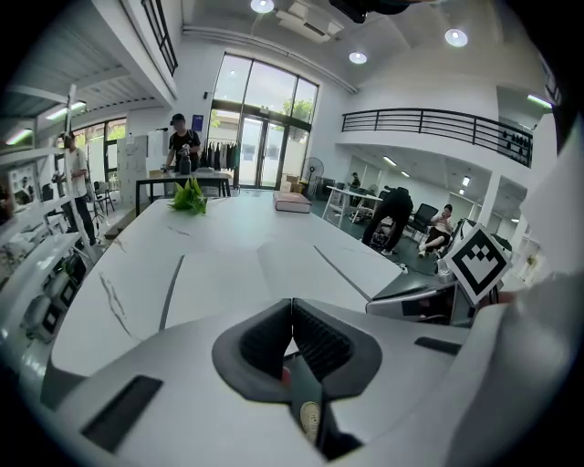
(1) how much further back is the spot at pixel <244, 113> compared to the spot at pixel <185, 316>
Measure in cm. Number only.
Solution: 326
(2) Tell me how far it is between the spot at pixel <209, 169> and the spot at pixel <354, 166>. Measure in cm. Number only.
Solution: 557
(3) How much distance separates the camera from the spot at pixel <355, 127>? Measure in cm. Number only.
Solution: 414
